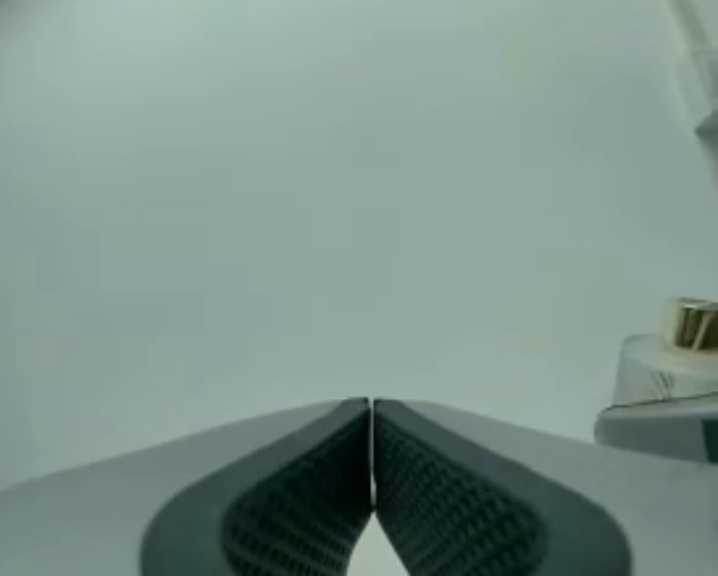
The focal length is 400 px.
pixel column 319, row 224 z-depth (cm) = 44.6
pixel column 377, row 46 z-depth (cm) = 44.9
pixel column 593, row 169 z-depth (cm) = 36.9
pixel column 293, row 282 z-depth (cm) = 44.8
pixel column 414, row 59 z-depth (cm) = 43.4
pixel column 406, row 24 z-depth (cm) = 44.1
